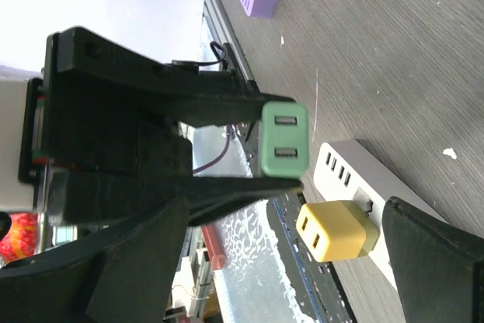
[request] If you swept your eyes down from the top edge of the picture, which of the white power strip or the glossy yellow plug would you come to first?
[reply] The white power strip.
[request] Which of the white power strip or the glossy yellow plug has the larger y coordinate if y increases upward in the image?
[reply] The white power strip.
